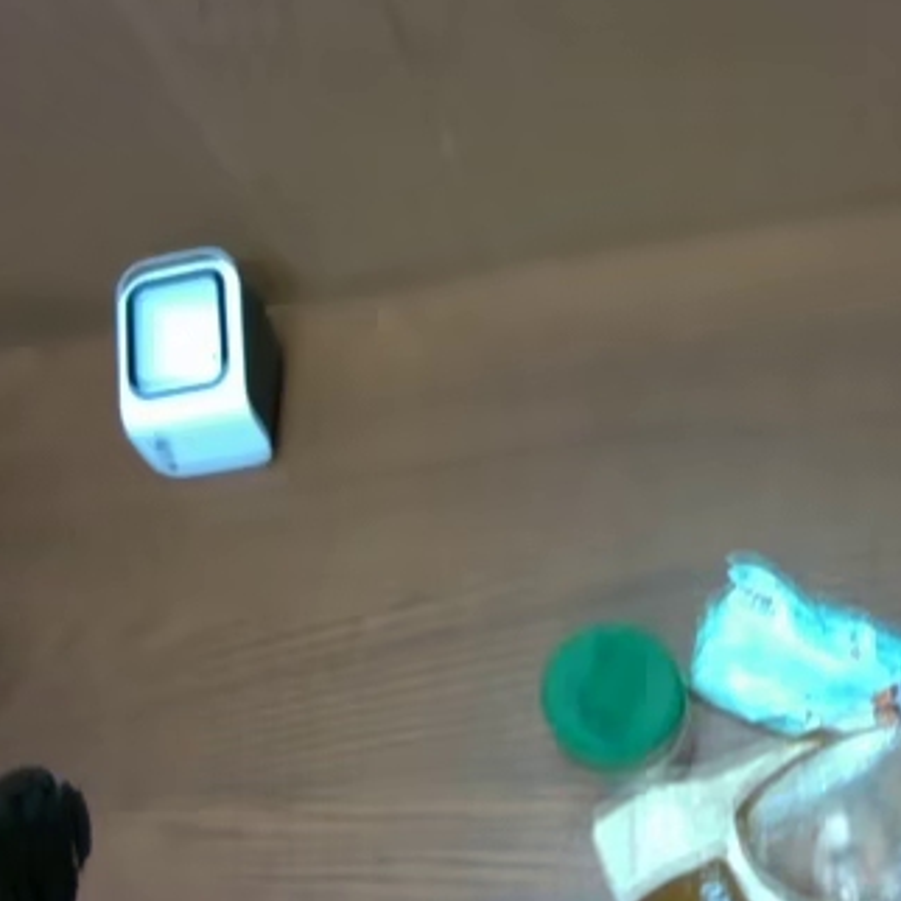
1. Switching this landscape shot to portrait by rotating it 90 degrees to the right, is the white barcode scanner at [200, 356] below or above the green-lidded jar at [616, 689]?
above
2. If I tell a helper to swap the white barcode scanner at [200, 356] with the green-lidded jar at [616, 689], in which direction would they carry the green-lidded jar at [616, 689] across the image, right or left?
left
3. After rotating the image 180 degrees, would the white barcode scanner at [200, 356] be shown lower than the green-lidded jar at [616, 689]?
yes
